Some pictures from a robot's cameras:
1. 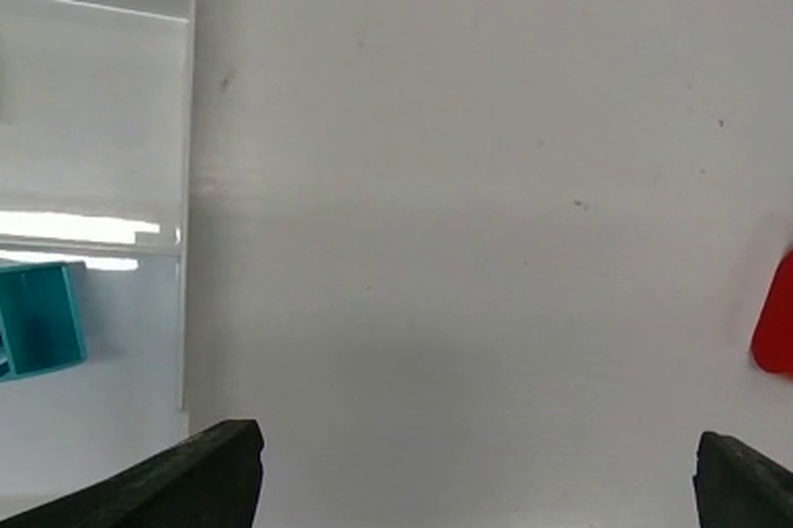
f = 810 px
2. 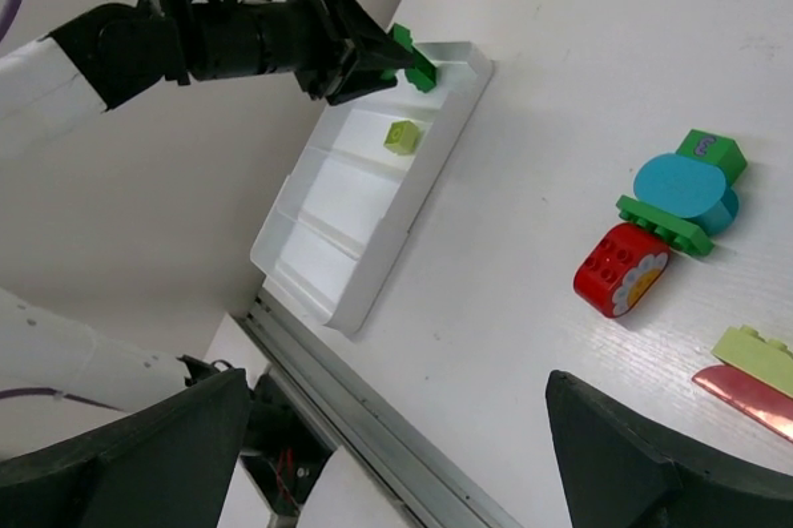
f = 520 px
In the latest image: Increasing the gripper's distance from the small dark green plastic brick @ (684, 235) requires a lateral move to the left.
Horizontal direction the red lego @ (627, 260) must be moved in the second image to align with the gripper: left.
